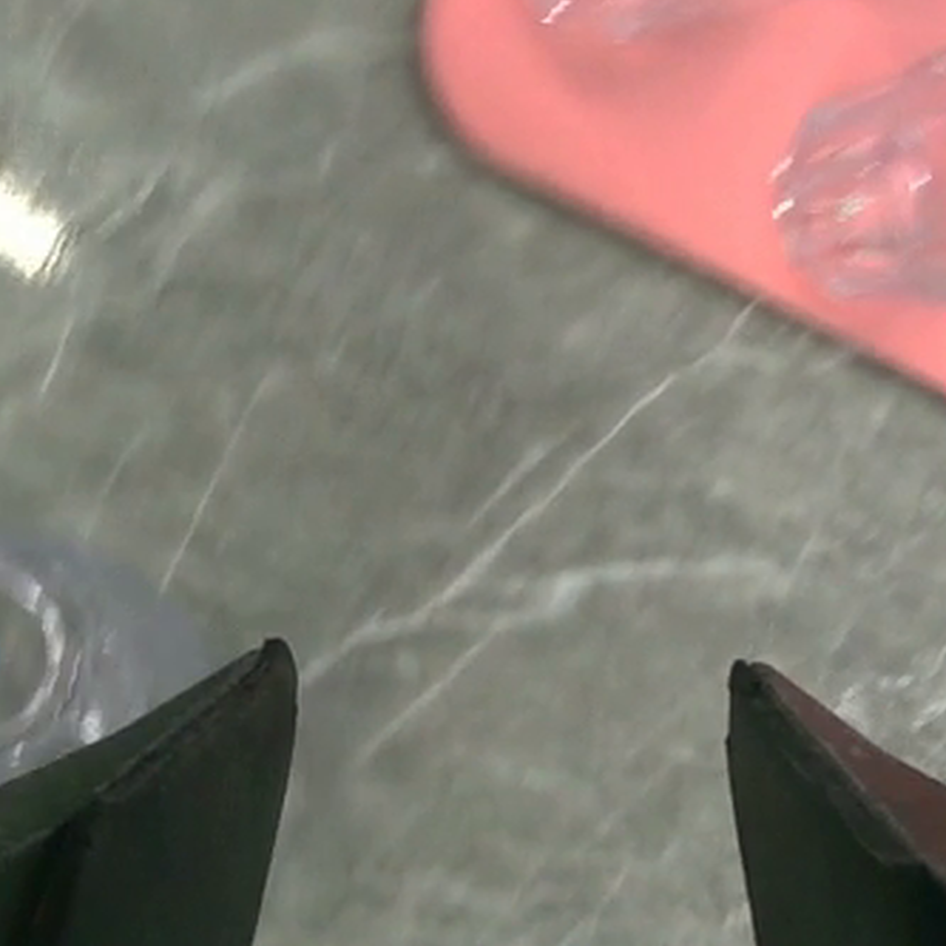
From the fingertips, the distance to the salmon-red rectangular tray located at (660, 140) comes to twenty-four centimetres.
